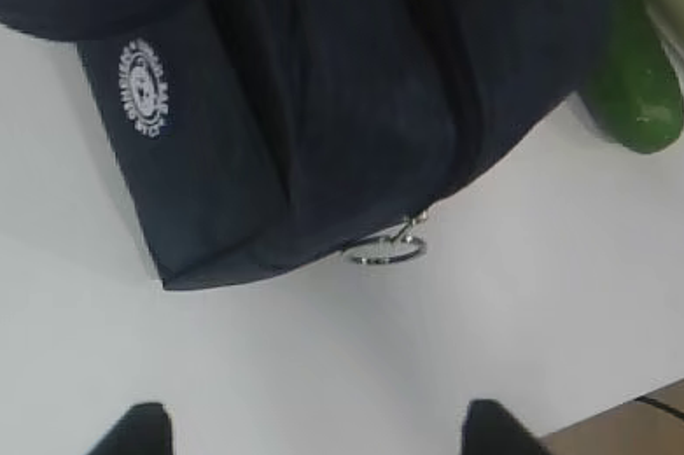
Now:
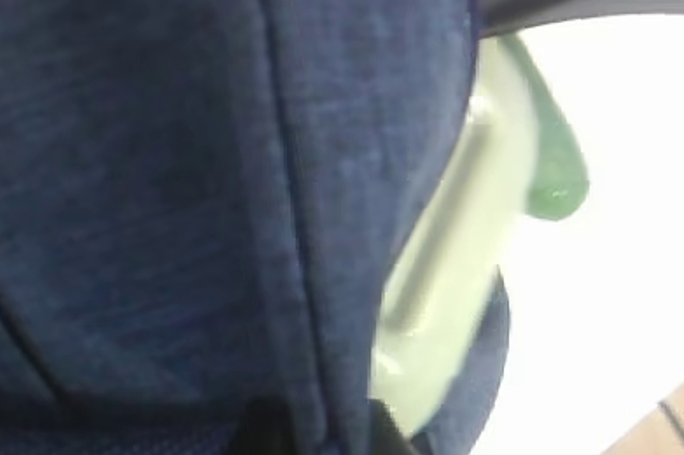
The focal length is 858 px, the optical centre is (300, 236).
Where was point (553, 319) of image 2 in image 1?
[659, 246]
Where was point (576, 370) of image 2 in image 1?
[675, 296]
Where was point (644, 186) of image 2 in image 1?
out of view
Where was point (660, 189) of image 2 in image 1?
out of view
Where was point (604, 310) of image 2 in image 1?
out of view
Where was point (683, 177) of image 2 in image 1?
out of view
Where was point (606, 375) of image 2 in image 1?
out of view
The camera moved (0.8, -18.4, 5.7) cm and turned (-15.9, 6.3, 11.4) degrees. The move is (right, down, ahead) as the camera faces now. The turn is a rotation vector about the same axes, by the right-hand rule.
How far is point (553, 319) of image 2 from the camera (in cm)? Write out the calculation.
Match in image 1: (659, 246)
Lens distortion: small
Corrected for the turn = (659, 246) rotated by (15.9, -6.3, -11.4) degrees = (538, -56)
Disparity in y = -56 - 319 = -375 px
Pixels from centre = -56 - 236 = -292 px
Depth = (focal length * move down - pixels from centre * move ahead) / disparity = (858 * (-18.4) - (-292) * 5.7) / (-375) = (-15787.2 - (-1664.4)) / (-375) = -14122.8 / (-375) = 37.7 cm
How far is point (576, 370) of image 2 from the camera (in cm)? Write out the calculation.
Match in image 1: (675, 296)
Lens distortion: small
Corrected for the turn = (675, 296) rotated by (15.9, -6.3, -11.4) degrees = (558, -7)
Disparity in y = -7 - 370 = -377 px
Pixels from centre = -7 - 236 = -243 px
Depth = (focal length * move down - pixels from centre * move ahead) / disparity = (858 * (-18.4) - (-243) * 5.7) / (-377) = (-15787.2 - (-1385.1)) / (-377) = -14402.1 / (-377) = 38.2 cm
